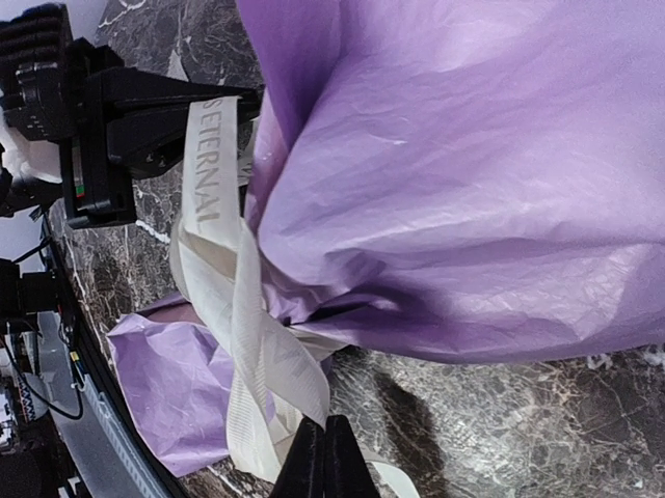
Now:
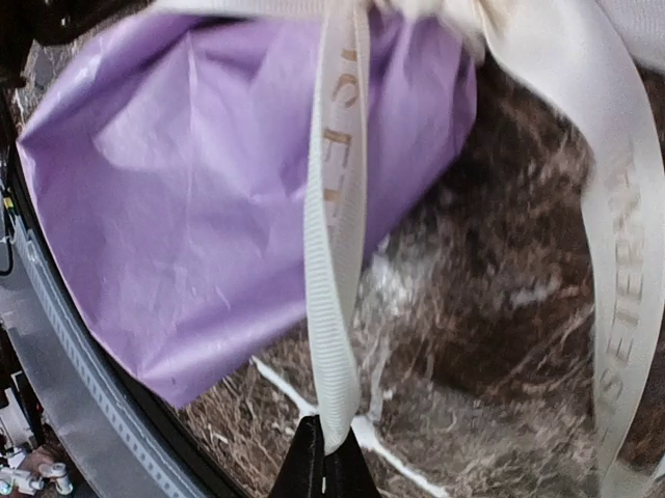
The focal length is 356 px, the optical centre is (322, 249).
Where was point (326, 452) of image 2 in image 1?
on the gripper
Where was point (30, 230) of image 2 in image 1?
[102, 393]
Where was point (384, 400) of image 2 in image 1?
out of view
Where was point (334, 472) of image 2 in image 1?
on the gripper
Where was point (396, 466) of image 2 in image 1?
out of view
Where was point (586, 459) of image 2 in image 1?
out of view
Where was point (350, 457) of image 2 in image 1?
on the gripper
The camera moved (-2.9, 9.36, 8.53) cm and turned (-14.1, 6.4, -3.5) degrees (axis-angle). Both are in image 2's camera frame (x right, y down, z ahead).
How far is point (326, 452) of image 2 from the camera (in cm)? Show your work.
In image 1: it moves with the camera, so can't triangulate
Depth by eye ≈ 7.1 cm
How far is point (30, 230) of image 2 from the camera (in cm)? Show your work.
In image 1: (102, 393)
Lens distortion: too large to triangulate
Depth by eye ≈ 28.4 cm
